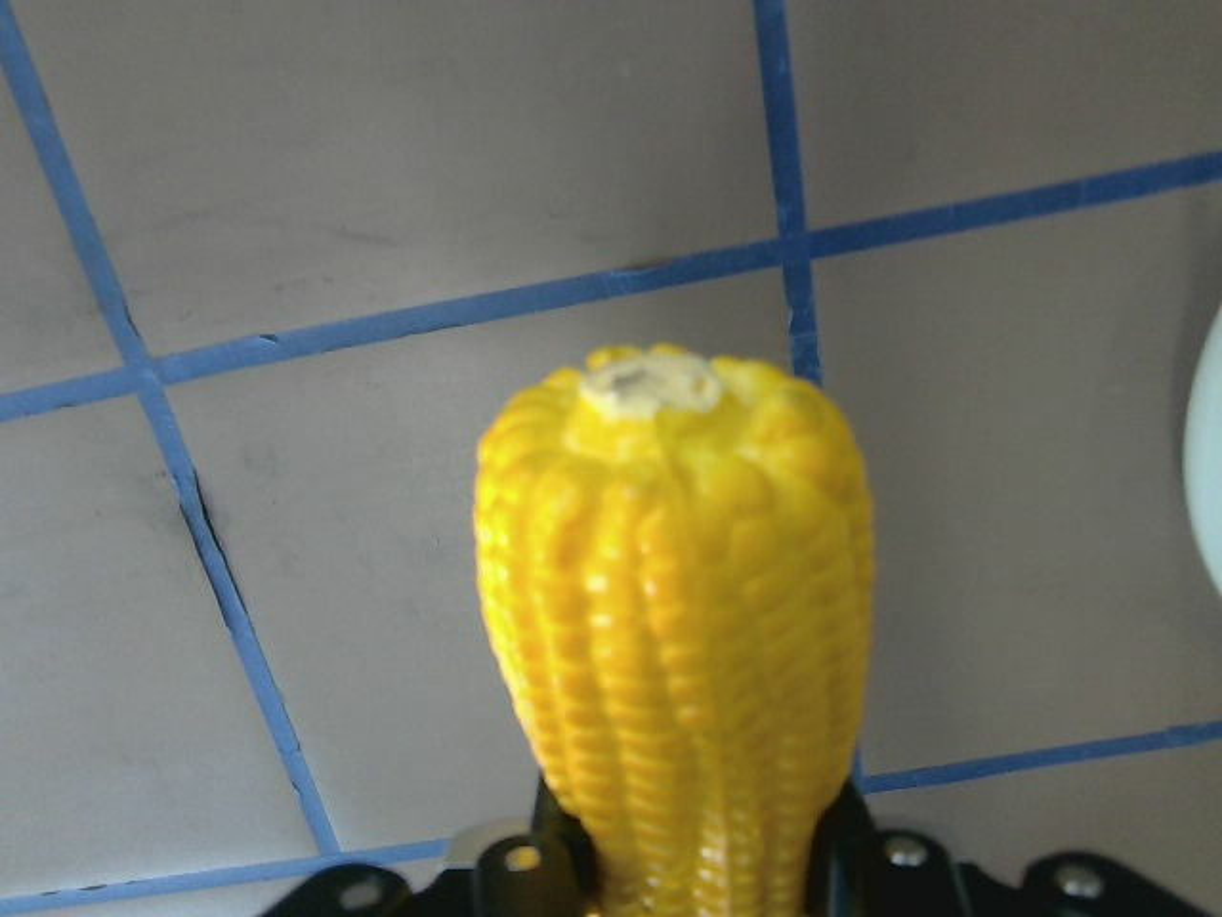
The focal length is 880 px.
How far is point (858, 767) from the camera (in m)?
0.37
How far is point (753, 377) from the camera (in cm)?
12.0
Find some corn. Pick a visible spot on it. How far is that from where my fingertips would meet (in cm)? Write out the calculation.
Where the fingertips would meet: at (684, 779), depth ≈ 16.0 cm
Corn: at (676, 535), depth ≈ 10.4 cm
Forward = object depth - fingertip depth = 10.4 - 16.0 = -5.6 cm
Right of the fingertips ≈ -0.5 cm
Down from the fingertips ≈ -4.9 cm
Distance = sqrt(forward^2 + right^2 + down^2) = sqrt((-5.6)^2 + (-0.5)^2 + (-4.9)^2) = 7.5 cm
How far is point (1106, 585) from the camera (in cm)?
33.9
